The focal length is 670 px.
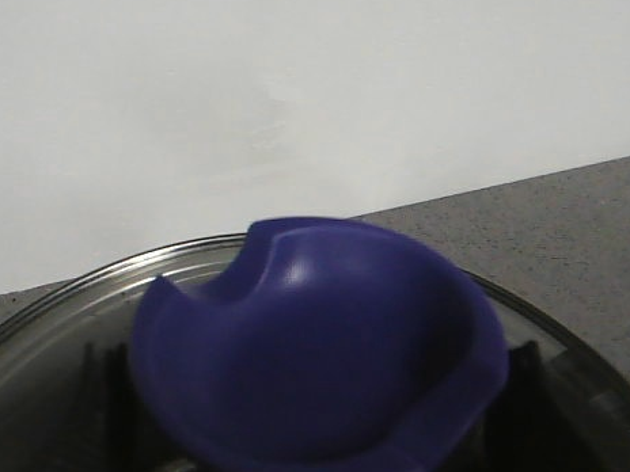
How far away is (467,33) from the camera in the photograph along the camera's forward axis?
440 millimetres

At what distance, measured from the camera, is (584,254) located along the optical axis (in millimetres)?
465

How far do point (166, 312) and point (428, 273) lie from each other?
0.048 m

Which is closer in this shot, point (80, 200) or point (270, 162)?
point (80, 200)

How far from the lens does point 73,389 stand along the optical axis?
9.3 centimetres

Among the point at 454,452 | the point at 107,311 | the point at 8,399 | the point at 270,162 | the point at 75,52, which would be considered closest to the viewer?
the point at 454,452

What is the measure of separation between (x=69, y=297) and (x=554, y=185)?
0.442 metres

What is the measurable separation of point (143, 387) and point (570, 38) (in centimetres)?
47.0

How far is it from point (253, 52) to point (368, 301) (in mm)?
284

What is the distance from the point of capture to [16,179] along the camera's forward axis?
36.0cm

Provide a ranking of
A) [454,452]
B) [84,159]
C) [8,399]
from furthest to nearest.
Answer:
1. [84,159]
2. [8,399]
3. [454,452]

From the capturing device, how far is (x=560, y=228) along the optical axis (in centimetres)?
48.5

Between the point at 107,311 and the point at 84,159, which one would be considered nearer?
the point at 107,311

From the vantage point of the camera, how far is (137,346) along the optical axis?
0.343ft

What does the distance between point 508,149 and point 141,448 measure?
39.2 cm

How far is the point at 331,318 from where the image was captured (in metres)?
0.122

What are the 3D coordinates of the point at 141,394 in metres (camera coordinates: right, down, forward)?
(-0.025, 0.023, 0.100)

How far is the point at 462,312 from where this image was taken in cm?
11.7

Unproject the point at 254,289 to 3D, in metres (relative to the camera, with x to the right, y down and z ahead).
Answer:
(-0.011, 0.010, 0.122)

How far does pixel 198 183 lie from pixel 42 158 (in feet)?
0.300

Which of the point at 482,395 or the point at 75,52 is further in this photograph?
the point at 75,52

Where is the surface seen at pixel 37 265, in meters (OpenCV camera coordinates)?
(-0.162, 0.017, 0.395)

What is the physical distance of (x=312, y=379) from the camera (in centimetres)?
11.3
